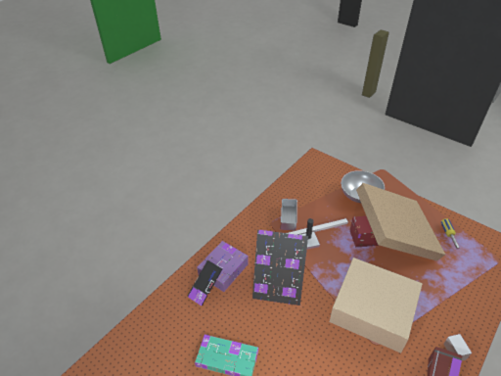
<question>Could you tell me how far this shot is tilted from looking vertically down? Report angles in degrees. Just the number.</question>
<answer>46</answer>
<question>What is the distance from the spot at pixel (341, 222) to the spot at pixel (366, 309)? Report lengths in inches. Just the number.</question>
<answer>11.2</answer>
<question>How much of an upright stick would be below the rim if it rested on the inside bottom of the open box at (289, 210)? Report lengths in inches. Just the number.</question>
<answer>1.0</answer>
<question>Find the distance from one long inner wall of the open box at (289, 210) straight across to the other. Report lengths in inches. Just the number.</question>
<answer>1.5</answer>
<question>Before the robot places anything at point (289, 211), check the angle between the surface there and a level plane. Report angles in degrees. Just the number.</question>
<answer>2</answer>
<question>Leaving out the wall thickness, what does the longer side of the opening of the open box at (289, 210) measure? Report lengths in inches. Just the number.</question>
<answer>3.2</answer>
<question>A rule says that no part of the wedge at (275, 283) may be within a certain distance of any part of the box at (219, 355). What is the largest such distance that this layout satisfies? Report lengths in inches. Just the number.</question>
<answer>4.5</answer>
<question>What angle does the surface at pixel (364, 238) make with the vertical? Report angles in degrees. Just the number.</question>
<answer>1</answer>
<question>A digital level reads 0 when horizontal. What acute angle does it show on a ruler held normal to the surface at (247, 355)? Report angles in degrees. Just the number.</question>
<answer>90</answer>
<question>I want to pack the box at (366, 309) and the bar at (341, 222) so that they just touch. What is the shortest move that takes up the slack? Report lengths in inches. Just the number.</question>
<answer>5.5</answer>
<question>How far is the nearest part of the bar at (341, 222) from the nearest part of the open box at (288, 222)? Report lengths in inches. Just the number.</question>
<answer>0.3</answer>
